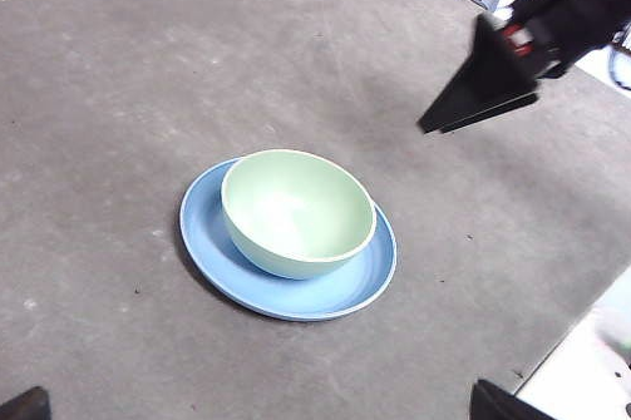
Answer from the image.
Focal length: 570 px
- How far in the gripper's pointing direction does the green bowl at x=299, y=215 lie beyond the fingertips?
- 43.3 centimetres.
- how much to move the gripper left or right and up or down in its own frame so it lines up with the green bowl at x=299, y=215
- Right by 3.5 centimetres, down by 8.0 centimetres.
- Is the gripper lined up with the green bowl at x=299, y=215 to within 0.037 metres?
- No.
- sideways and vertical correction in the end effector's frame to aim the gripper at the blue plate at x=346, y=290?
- Right by 7.3 centimetres, down by 12.7 centimetres.
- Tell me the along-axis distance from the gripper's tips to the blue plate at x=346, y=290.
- 35.5 centimetres.
